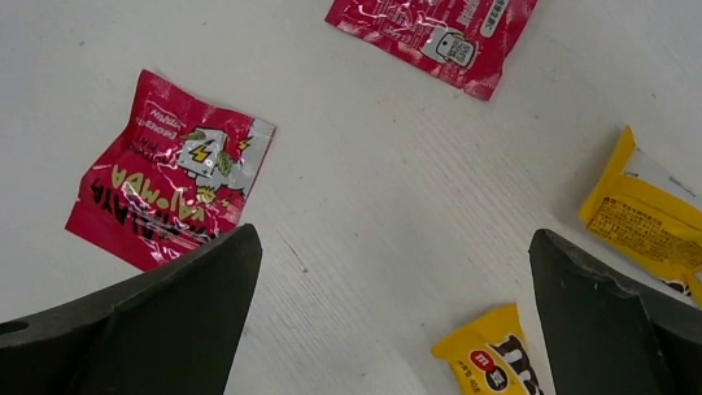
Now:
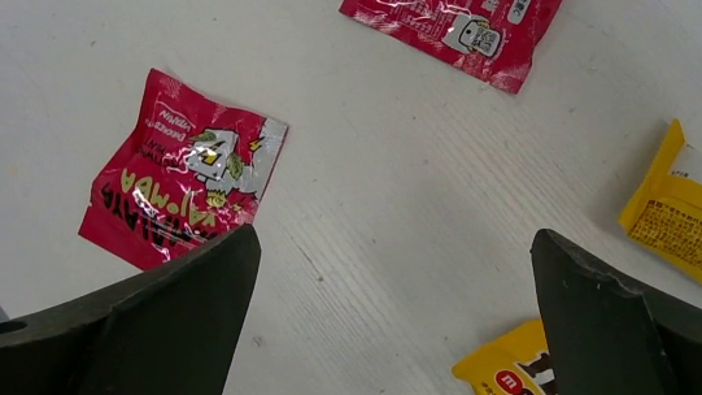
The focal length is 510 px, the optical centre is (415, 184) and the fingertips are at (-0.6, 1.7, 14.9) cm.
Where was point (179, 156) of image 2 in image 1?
[169, 153]
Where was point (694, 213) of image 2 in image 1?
[643, 209]
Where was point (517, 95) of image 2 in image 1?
[488, 102]
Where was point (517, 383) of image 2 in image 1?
[489, 361]
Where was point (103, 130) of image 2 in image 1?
[92, 128]
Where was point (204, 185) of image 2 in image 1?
[194, 181]
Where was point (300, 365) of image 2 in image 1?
[285, 352]
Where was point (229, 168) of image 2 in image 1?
[218, 165]
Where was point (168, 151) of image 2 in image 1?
[159, 148]
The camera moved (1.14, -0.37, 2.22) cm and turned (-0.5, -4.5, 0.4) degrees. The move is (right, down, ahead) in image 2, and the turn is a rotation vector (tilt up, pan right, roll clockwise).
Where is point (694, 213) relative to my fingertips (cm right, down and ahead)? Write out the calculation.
In image 1: (643, 209)
Lens distortion: small
With the camera's turn undone = (643, 209) rotated by (0.5, 4.5, -0.4) degrees = (693, 204)
Disparity in y = 204 - 213 = -9 px, too small to triangulate
Depth by eye ≈ 22.7 cm
Right of the camera ≈ 12.6 cm
Down from the camera ≈ 1.3 cm
From the fingertips = (right, down, depth) - fingertips = (12.6, 1.3, 22.7) - (-0.6, 1.7, 14.9) = (13.2, -0.4, 7.8) cm
Would the fingertips close on that exact spot? no
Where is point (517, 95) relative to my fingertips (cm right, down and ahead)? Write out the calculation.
In image 1: (488, 102)
Lens distortion: small
With the camera's turn undone = (488, 102) rotated by (0.5, 4.5, -0.4) degrees = (529, 96)
Disparity in x = 529 - 517 = 12 px
Pixels from centre = 529 - 415 = 114 px
Depth = (focal length × move right - pixels from centre × move ahead) / disparity = (510 × 1.14 - 114 × 2.22) / 12 = (581.4 - 253.08) / 12 = 328.32 / 12 = 27.4 cm
Right of the camera = (x - centre x) × depth / focal length = (517 - 415) × 27.4 / 510 = 5.5 cm
Down from the camera = (y - centre y) × depth / focal length = (95 - 184) × 27.4 / 510 = -4.8 cm
From the fingertips = (right, down, depth) - fingertips = (5.5, -4.8, 27.4) - (-0.6, 1.7, 14.9) = (6.1, -6.5, 12.5) cm
Would the fingertips close on that exact spot? no
